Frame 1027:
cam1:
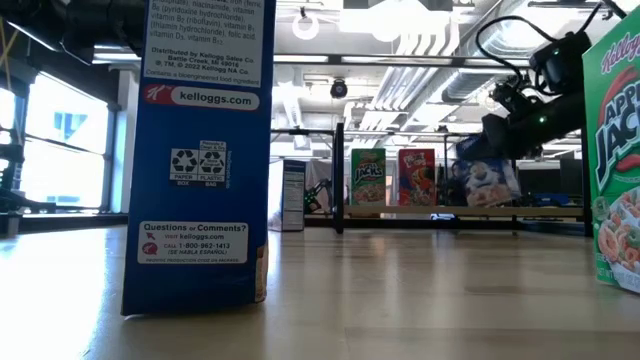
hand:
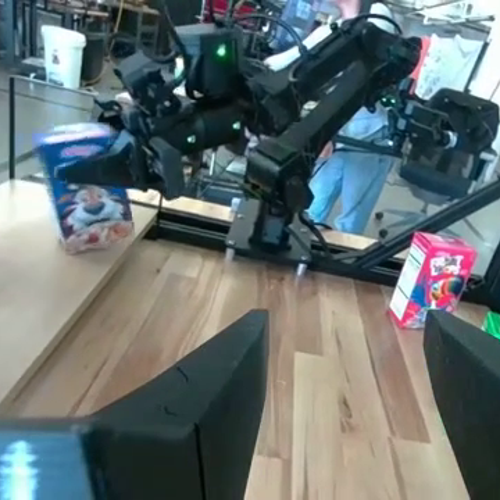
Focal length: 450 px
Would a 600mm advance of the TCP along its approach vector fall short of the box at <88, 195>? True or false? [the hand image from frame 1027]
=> false
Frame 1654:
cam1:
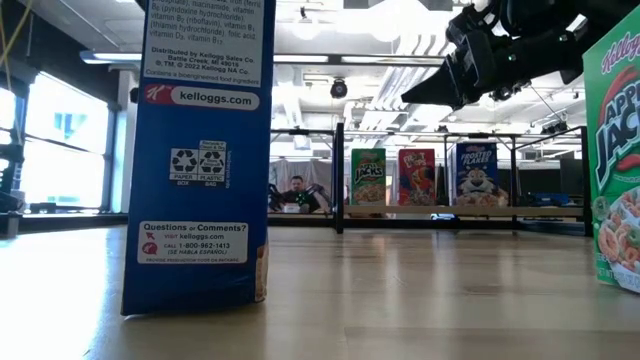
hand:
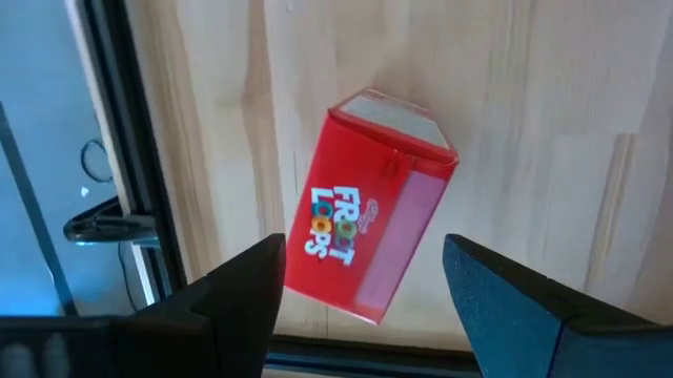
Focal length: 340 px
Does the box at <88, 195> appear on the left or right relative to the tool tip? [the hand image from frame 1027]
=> left
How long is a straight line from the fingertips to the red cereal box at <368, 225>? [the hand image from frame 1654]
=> 9mm
